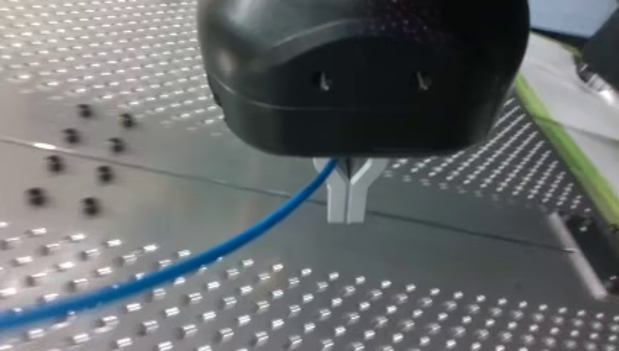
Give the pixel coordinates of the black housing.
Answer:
(365, 73)

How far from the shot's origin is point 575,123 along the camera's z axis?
2.239 feet

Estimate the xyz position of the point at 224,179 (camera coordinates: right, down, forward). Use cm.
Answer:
(-6.8, -0.8, 33.2)

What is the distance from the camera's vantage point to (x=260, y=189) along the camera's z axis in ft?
1.105

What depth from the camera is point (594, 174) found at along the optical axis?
565 millimetres

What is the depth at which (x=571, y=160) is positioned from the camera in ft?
1.875

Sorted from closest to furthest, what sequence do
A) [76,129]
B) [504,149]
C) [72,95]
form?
[76,129], [72,95], [504,149]

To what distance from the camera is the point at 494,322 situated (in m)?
0.322

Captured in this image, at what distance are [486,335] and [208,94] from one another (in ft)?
0.988

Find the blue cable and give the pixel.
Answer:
[183, 266]

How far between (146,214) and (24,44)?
0.204m

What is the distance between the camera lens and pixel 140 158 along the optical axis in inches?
12.50

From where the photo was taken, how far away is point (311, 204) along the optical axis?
0.345m

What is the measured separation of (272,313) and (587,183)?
458 millimetres

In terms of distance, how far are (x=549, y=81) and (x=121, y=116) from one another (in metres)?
0.770

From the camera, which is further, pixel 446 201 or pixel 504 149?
pixel 504 149

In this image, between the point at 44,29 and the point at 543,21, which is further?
the point at 543,21

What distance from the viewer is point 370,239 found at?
339mm

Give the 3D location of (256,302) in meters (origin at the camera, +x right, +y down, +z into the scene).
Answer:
(-0.035, 0.067, 0.266)
